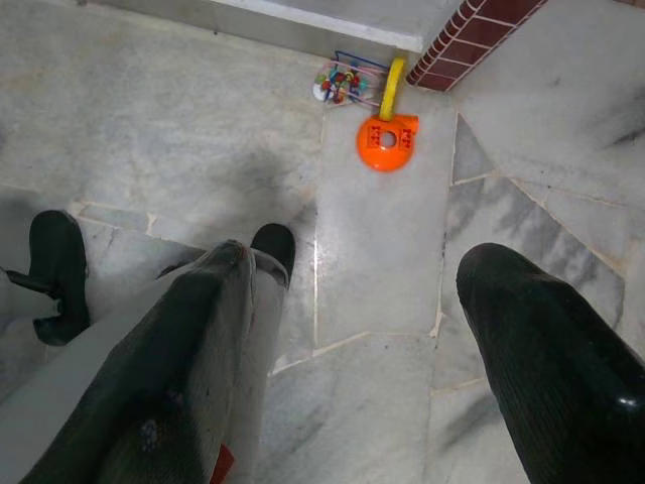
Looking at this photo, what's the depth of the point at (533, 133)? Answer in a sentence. The photo places the point at (533, 133) at a depth of 0.653 m.
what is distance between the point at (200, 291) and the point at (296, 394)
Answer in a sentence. The vector from the point at (200, 291) to the point at (296, 394) has a length of 0.612 m.
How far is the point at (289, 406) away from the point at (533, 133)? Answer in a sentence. Going straight from the point at (289, 406) to the point at (533, 133) covers 0.580 m.
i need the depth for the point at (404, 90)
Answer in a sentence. Looking through the camera, the point at (404, 90) is about 0.634 m away.
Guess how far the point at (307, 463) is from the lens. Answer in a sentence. The photo places the point at (307, 463) at a depth of 0.641 m.
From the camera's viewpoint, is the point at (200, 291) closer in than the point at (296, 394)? Yes
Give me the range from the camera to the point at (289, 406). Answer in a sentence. Seen from the camera, the point at (289, 406) lies at a depth of 0.635 m.
